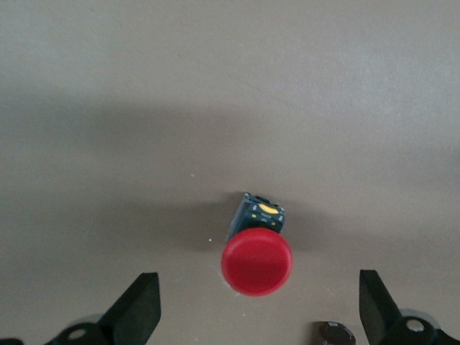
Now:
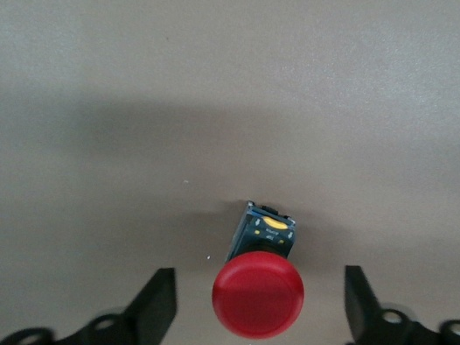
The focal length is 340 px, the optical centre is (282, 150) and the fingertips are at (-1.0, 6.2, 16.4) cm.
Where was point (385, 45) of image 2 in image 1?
[359, 64]
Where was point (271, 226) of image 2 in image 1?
[265, 211]
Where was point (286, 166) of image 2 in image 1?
[276, 164]
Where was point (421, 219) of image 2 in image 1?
[387, 208]
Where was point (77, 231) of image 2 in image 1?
[98, 218]
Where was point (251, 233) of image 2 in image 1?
[249, 216]
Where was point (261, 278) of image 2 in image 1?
[260, 248]
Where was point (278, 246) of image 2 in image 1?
[271, 227]
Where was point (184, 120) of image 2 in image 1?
[192, 124]
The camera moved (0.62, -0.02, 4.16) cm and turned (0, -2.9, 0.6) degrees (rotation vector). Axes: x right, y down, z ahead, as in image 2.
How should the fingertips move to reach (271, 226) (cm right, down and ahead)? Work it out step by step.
In image 1: (265, 211)
Lens distortion: small
Without the rotation = (265, 211) rotated by (0, 2.9, -0.6) degrees = (283, 211)
Disparity in y = 211 - 226 = -15 px
Pixels from centre = 211 - 150 = 61 px
Depth = (focal length * move down - pixels from centre * move ahead) / disparity = (340 * (-0.02) - 61 * 4.16) / (-15) = (-6.8 - 253.76) / (-15) = -260.56 / (-15) = 17.4 cm
Right of the camera = (x - centre x) * depth / focal length = (271 - 282) * 17.4 / 340 = -0.6 cm
Down from the camera = (y - centre y) * depth / focal length = (226 - 150) * 17.4 / 340 = 3.9 cm
Offset = (right, down, depth) - fingertips = (-0.6, 3.9, 17.4) - (-1.0, 6.2, 16.4) = (0.4, -2.3, 1.0) cm
Would closing now pinch that exact spot? no
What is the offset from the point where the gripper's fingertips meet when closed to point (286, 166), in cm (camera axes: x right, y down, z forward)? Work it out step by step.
In image 1: (276, 164)
Lens distortion: small
Without the rotation = (276, 164) rotated by (0, 2.9, -0.6) degrees = (293, 164)
Disparity in x = 293 - 286 = 7 px, too small to triangulate
Estimated depth ~ 20.6 cm
Right of the camera = (x - centre x) * depth / focal length = (286 - 282) * 20.6 / 340 = 0.2 cm
Down from the camera = (y - centre y) * depth / focal length = (166 - 150) * 20.6 / 340 = 1.0 cm
Offset = (right, down, depth) - fingertips = (0.2, 1.0, 20.6) - (-1.0, 6.2, 16.4) = (1.2, -5.2, 4.2) cm
Would closing now pinch that exact spot? no
